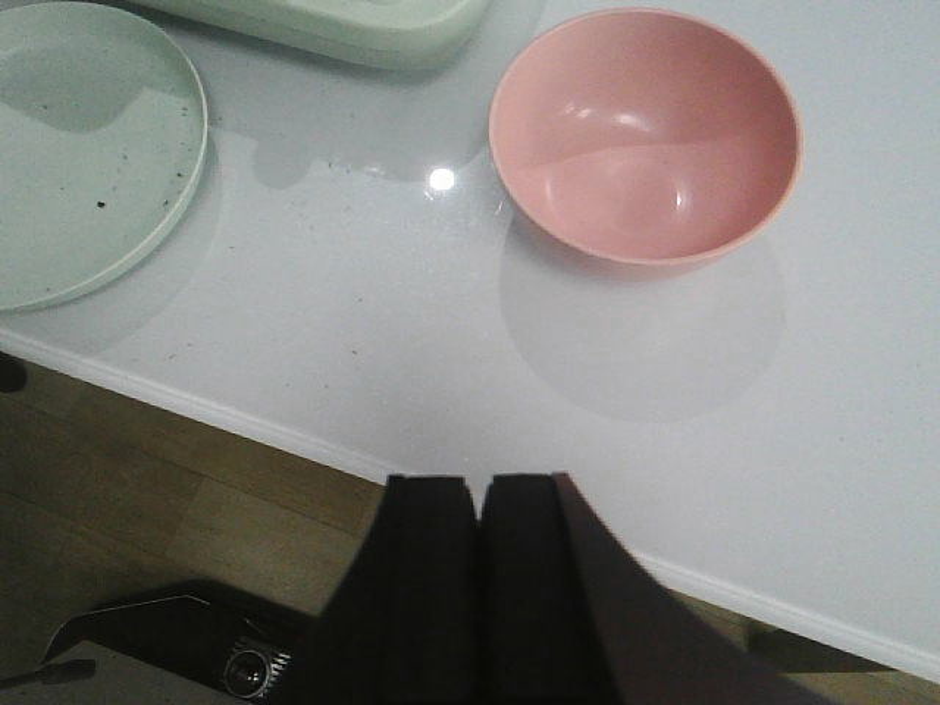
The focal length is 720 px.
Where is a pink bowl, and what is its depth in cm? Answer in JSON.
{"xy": [644, 132], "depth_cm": 36.4}
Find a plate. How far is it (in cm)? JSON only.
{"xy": [103, 99], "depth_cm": 39.4}
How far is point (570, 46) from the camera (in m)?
0.34
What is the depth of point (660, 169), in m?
0.37
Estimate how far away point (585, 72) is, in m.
0.35
